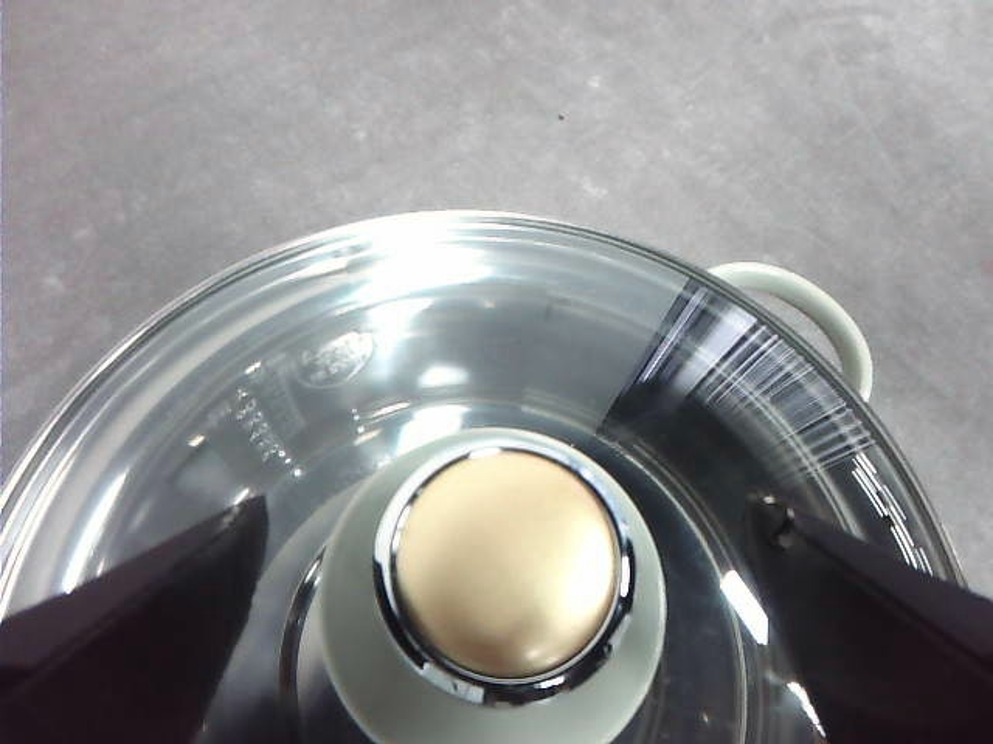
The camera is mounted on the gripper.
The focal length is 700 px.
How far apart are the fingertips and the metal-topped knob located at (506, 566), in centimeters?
1.1 centimeters from the fingertips.

